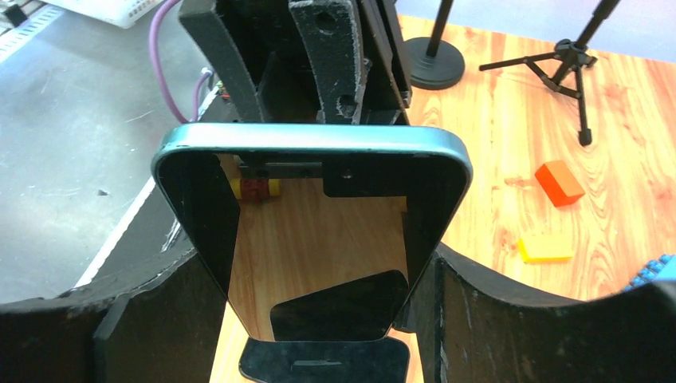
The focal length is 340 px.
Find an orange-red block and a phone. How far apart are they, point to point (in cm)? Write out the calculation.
Orange-red block: pixel (564, 191), depth ≈ 39.1 cm
Phone: pixel (316, 253), depth ≈ 10.0 cm
Difference in the image plane ≈ 27.1 cm
Depth difference = 39.1 - 10.0 = 29.1 cm
Straight-line distance = sqrt(difference in the image plane^2 + depth difference^2) = sqrt(27.1^2 + 29.1^2) = 39.8 cm
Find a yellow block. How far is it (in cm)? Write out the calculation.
Location: (540, 247)
Edge pixels: (520, 249), (572, 247)
Span in the image = sqrt((572 - 520)^2 + (249 - 247)^2) = 52 px
Actual span ≈ 5.6 cm
Distance from the camera = focal length * actual span / span in the image = 340 * 5.6 / 52 = 36.6 cm
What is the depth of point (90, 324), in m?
0.062
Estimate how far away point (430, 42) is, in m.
0.511
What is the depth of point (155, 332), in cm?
8.2
